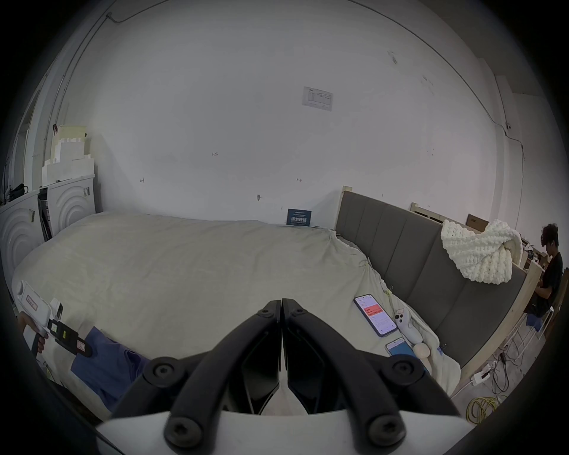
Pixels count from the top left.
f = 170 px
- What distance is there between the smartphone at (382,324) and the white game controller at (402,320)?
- 63 mm
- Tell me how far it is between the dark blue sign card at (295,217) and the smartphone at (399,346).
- 1049 mm
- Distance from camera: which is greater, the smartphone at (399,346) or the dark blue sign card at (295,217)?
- the dark blue sign card
